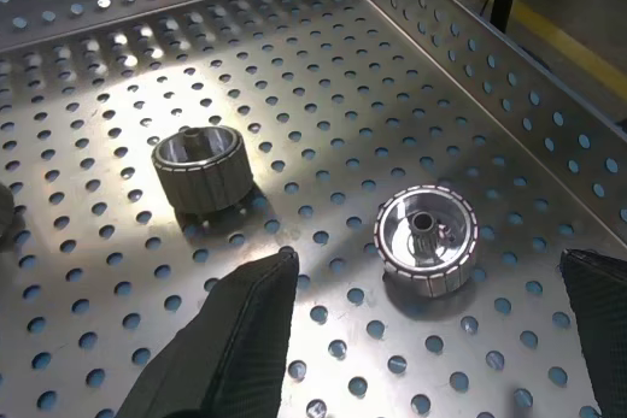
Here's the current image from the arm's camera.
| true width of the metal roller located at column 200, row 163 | 3 cm |
